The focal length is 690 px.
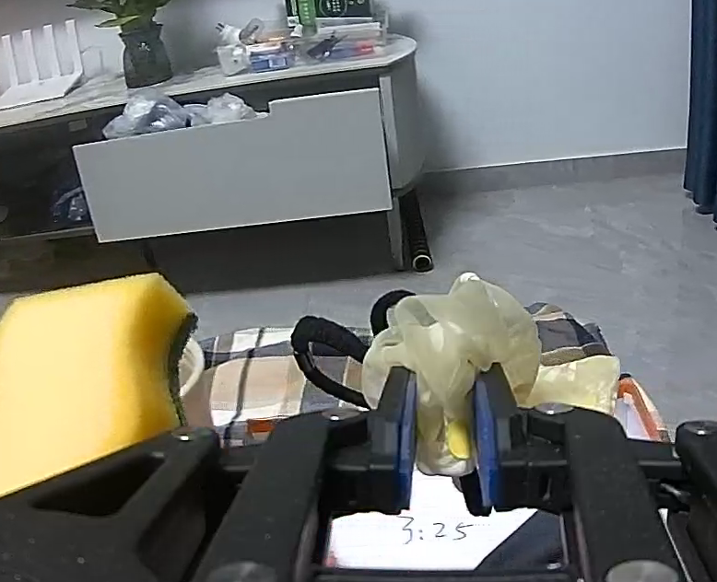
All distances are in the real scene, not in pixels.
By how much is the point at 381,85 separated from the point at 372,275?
0.424 meters

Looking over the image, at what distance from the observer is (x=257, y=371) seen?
531mm

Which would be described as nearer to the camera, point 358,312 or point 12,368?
point 12,368

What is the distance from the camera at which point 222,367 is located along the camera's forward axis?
53.7cm

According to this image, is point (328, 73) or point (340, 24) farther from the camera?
point (340, 24)

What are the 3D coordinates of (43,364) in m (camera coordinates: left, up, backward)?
(0.096, -0.024, -0.192)

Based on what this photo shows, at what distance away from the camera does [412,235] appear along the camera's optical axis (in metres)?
1.568

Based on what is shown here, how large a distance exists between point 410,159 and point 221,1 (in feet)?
2.140

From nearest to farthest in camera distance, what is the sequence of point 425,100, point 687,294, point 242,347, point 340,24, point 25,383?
1. point 25,383
2. point 242,347
3. point 687,294
4. point 340,24
5. point 425,100

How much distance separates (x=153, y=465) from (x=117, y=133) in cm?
129.9

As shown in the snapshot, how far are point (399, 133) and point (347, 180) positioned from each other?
16.1 cm

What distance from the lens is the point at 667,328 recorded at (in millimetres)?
1165

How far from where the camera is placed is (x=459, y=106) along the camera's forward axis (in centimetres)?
171.2

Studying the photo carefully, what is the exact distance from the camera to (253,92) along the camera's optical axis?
4.237 ft

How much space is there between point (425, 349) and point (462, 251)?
4.688 feet

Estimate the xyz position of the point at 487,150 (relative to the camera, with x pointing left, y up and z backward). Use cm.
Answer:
(-34.2, 37.4, -177.4)

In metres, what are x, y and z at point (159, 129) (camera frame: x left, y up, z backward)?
(0.391, 0.304, -1.262)

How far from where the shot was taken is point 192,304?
1.511 m

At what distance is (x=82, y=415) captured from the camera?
6.90 inches

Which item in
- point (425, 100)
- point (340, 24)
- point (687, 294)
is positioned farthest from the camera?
point (425, 100)

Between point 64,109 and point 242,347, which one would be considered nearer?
point 242,347

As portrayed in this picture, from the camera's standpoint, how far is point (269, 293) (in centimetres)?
149.8

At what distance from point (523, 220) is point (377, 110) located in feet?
1.932
